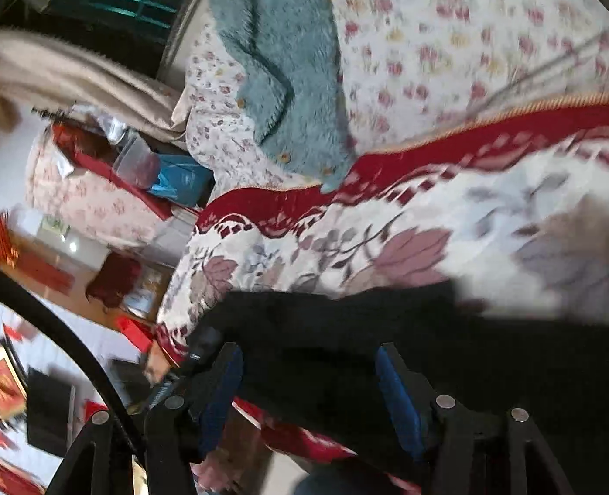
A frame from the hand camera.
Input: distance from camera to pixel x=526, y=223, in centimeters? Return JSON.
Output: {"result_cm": 18.1}
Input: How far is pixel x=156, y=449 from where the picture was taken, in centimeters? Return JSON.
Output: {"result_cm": 4.8}
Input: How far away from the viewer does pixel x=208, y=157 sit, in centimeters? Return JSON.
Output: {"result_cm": 86.3}
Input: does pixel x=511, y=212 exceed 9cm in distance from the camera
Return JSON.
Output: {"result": true}
